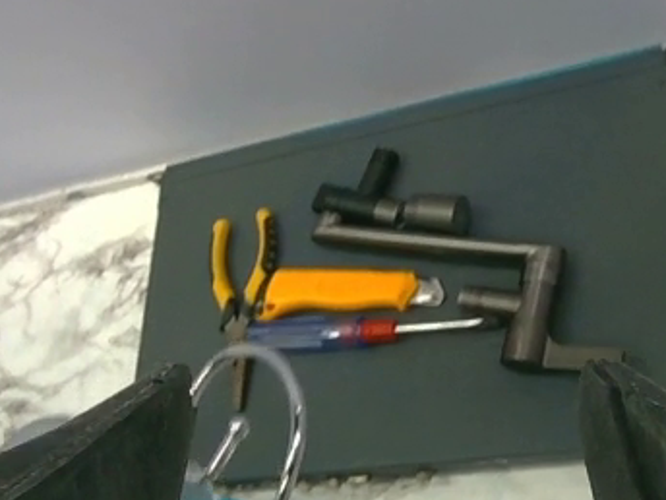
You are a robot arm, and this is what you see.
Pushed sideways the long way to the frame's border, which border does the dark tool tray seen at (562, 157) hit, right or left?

left

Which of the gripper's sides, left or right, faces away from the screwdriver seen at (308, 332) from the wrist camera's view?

right

